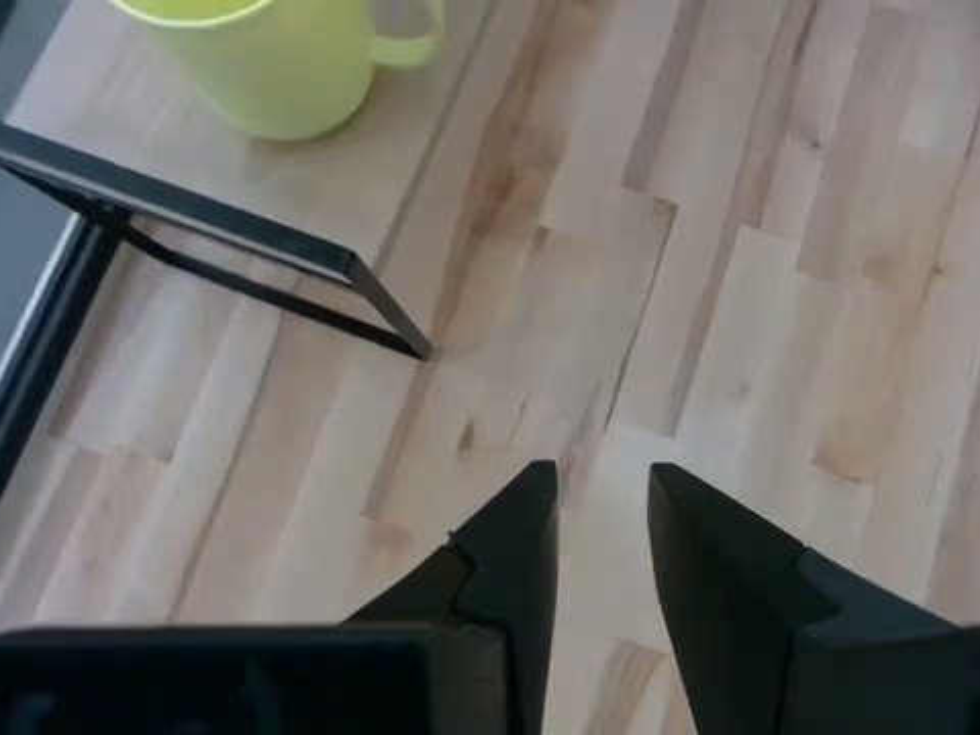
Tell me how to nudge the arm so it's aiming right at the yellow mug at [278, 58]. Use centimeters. Roughly 11.0 centimeters left and 8.3 centimeters up.
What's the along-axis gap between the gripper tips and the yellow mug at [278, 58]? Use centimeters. Approx. 17.4 centimeters.
